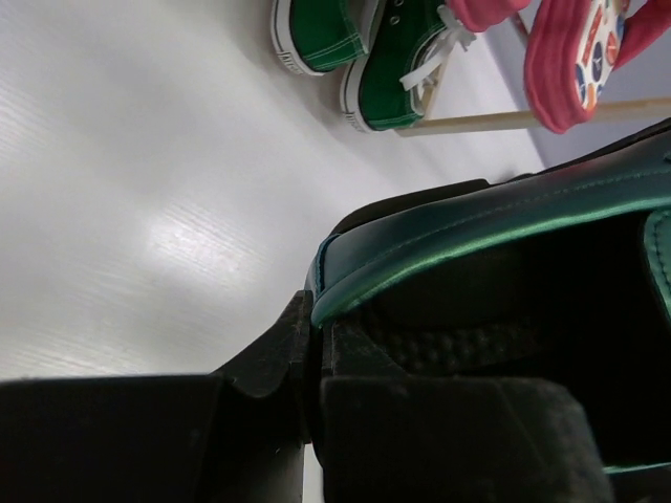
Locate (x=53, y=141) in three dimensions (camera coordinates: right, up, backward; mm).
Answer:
(-189, 77, -269)

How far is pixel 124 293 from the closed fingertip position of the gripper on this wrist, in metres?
0.229

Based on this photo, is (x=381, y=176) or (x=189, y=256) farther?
(x=381, y=176)

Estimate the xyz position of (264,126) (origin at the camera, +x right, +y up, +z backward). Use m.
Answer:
(-0.067, 0.120, -0.374)

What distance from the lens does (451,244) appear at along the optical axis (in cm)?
10.4

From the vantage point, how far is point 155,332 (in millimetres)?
335

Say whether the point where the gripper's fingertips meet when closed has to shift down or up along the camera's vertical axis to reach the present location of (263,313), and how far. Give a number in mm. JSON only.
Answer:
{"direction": "down", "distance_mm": 39}

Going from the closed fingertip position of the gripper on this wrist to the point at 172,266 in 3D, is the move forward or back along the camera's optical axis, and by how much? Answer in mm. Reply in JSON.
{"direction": "forward", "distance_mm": 186}

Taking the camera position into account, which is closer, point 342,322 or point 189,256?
point 342,322

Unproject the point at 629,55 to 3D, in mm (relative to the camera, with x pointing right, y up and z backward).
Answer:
(223, 155, -311)

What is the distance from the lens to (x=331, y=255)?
0.435ft

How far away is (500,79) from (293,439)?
69.8cm

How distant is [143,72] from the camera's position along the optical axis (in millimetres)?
299

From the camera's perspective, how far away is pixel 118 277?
0.309 meters

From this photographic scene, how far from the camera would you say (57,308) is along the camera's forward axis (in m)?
0.285

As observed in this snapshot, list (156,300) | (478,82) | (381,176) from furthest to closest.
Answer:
(478,82) > (381,176) > (156,300)

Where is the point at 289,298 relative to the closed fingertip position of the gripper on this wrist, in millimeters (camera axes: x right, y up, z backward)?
(-44, -26, -275)

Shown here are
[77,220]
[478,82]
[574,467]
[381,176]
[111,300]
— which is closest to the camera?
[574,467]

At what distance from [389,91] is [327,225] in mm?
152

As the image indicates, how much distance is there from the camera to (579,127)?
68.3cm

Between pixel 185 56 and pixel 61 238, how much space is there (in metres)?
0.165

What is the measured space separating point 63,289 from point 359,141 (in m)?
0.314

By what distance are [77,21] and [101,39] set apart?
1.5 centimetres

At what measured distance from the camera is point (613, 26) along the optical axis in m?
0.304

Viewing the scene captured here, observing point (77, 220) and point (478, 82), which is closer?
point (77, 220)

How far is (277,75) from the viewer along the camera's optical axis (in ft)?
1.228

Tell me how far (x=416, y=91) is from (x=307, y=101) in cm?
10.9
